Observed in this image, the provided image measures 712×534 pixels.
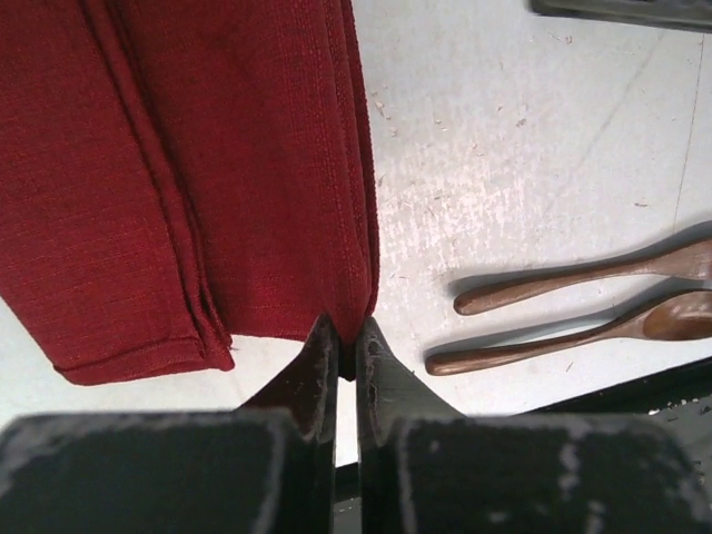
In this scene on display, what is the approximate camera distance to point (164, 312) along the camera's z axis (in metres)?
0.193

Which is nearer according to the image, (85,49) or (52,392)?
(85,49)

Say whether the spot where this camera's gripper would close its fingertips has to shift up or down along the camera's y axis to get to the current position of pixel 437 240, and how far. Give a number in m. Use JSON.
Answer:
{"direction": "up", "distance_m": 0.030}

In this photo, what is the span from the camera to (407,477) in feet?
0.108

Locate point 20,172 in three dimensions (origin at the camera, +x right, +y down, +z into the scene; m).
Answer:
(-0.114, -0.032, 0.161)

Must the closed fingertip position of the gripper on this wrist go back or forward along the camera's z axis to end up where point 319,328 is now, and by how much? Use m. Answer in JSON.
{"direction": "back", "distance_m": 0.023}

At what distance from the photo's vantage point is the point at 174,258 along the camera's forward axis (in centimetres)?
18.4

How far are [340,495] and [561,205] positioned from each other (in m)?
0.175

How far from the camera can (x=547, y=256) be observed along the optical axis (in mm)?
223

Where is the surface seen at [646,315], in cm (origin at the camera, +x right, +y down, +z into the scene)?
(14.7, 2.5, 24.0)

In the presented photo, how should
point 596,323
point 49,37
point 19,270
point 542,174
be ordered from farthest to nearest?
1. point 596,323
2. point 542,174
3. point 19,270
4. point 49,37

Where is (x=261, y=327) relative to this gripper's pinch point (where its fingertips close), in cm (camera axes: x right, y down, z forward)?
(-3.7, 0.6, 4.6)

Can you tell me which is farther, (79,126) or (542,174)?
(542,174)

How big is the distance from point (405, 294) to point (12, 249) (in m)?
0.156

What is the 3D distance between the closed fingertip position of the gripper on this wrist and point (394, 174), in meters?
0.071

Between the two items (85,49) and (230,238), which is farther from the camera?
(230,238)

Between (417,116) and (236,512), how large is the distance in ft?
0.562

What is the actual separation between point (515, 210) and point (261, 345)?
0.426 feet

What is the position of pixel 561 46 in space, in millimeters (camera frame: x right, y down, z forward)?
(77, -82, 177)

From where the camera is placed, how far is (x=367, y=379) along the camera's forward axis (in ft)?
0.303

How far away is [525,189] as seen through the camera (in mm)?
204

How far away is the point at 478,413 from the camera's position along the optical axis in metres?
0.268

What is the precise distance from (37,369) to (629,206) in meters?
0.276

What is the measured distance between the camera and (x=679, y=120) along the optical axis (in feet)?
0.655

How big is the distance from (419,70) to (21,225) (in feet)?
0.502

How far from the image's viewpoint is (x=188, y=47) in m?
0.153

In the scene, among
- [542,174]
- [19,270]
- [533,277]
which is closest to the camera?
[19,270]
